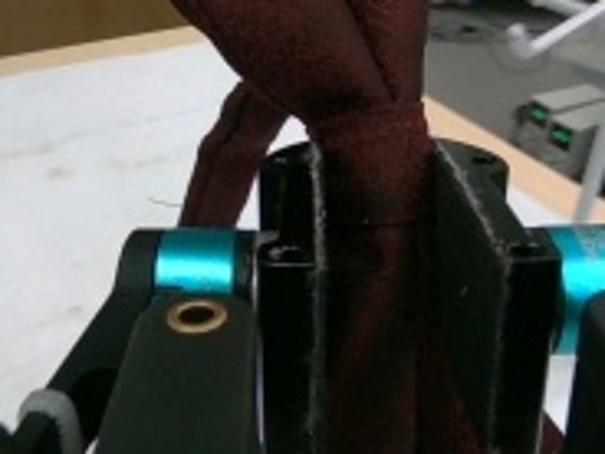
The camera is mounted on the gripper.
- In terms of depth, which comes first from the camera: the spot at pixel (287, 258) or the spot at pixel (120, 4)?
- The spot at pixel (287, 258)
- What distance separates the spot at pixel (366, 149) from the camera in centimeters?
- 10.0cm
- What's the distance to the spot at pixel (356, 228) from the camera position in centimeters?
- 10.4cm
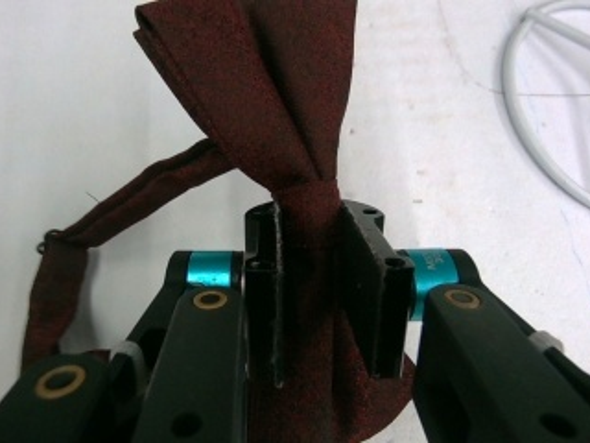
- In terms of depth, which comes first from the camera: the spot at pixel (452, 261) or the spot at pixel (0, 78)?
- The spot at pixel (452, 261)
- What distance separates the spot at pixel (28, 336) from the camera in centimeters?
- 14.3cm
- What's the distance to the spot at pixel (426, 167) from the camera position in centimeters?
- 19.7cm
